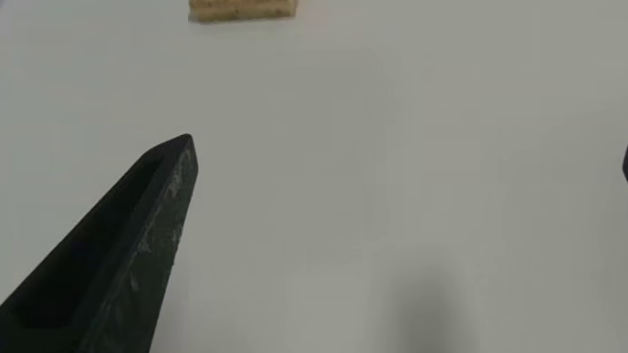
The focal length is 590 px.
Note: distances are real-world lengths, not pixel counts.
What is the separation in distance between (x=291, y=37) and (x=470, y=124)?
119mm

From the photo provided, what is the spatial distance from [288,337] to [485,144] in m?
0.118

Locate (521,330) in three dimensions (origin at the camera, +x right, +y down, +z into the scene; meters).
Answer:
(0.076, 0.056, 0.210)

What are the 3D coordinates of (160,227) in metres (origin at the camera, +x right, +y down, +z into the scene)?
(-0.026, 0.009, 0.103)

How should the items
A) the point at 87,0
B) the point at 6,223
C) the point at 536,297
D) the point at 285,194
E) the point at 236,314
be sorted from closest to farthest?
the point at 536,297 → the point at 236,314 → the point at 285,194 → the point at 6,223 → the point at 87,0

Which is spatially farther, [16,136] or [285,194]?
[16,136]

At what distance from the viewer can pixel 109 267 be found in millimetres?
87

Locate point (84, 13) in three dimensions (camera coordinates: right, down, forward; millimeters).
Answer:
(-150, -108, 394)

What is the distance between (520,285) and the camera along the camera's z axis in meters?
0.219

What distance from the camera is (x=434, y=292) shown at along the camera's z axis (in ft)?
0.744

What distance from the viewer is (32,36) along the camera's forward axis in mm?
392

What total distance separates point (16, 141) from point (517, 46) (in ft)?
0.899

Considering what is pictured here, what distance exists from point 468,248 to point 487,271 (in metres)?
0.012

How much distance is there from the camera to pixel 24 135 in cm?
33.8

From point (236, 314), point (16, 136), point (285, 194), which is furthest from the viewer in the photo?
point (16, 136)

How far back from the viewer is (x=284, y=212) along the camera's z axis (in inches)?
10.46

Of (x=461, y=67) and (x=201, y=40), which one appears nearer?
(x=461, y=67)

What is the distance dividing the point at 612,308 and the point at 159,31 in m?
0.289

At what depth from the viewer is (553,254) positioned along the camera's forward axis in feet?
0.729

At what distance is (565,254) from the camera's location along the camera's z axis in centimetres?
22.1

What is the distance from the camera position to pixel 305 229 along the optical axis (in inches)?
10.13

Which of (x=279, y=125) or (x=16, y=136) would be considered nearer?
(x=279, y=125)

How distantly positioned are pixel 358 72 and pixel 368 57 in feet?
0.036
